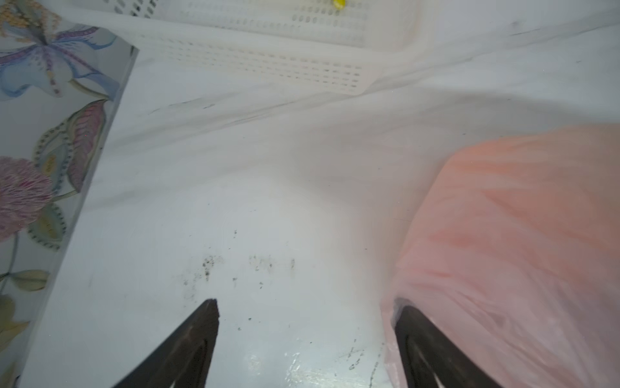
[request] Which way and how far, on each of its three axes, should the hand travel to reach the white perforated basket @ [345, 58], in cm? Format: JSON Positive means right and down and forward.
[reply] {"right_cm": 3.2, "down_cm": -9.7, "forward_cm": 14.2}
